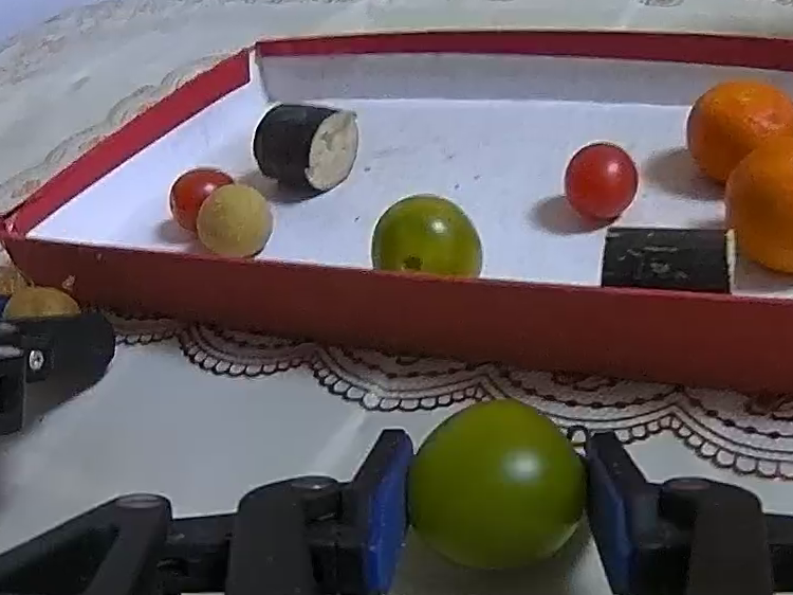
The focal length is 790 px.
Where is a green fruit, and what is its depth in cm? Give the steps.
Pixel: (494, 481)
Edge pixels: (496, 401), (496, 568)
Apparent size = 568 - 401 = 167 px
True size ≈ 2.9 cm
Distance from the camera = focal length · true size / apparent size = 790 · 2.9 / 167 = 13.7 cm
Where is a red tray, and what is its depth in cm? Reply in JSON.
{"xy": [476, 122], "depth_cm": 35.3}
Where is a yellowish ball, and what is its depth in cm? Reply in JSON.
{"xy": [235, 218], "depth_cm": 26.6}
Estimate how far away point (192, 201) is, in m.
0.283
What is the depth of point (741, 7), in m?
0.483
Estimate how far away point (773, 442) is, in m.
0.180
